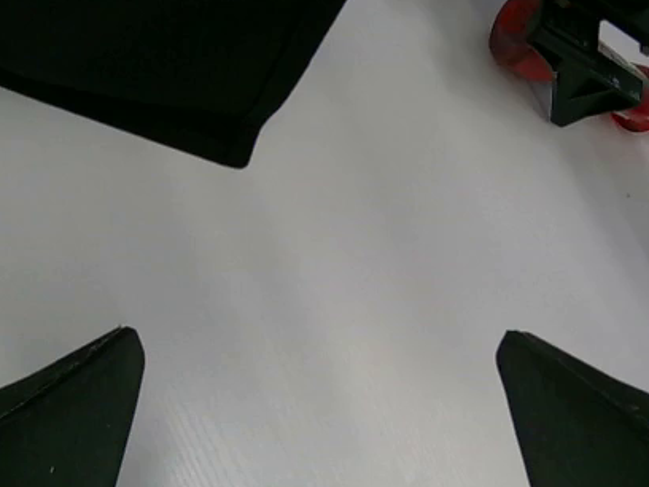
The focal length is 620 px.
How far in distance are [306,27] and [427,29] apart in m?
0.226

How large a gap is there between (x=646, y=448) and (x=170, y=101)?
0.989 feet

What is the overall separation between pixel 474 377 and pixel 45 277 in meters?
0.260

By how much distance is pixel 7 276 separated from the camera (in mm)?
299

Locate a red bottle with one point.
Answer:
[517, 32]

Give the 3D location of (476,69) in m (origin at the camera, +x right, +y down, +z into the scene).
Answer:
(0.120, -0.137, 0.493)

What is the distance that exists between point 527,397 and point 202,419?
0.725 feet

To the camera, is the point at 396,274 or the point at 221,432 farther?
the point at 396,274

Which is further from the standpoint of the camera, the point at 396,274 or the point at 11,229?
the point at 396,274

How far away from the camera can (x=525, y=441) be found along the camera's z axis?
13.1 centimetres

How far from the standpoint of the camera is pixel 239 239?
35.8 cm

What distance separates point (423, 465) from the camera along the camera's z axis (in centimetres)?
35.9

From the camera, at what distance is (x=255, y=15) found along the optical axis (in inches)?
10.85

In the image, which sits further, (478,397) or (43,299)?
(478,397)

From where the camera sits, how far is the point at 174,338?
32.3 cm

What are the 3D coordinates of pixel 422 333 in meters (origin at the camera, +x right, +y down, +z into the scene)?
(0.062, 0.057, 0.389)

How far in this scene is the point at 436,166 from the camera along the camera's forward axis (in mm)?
440

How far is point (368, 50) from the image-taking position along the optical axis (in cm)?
44.9
